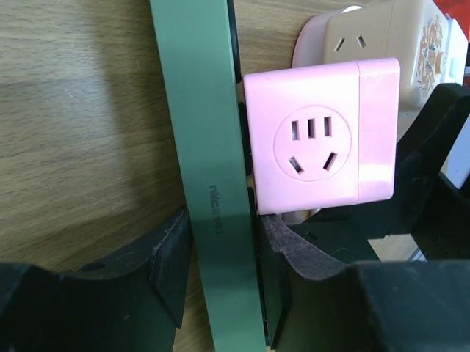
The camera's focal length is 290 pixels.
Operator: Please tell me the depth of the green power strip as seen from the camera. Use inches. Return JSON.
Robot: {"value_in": 4.1}
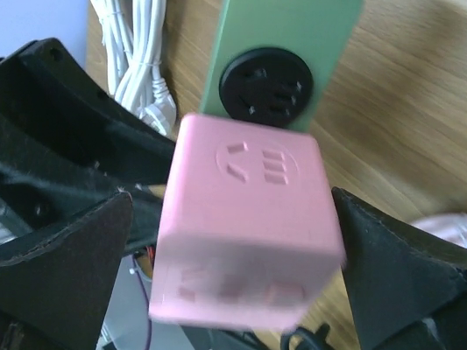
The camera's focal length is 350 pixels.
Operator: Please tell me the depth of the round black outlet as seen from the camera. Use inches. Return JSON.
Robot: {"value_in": 5.3}
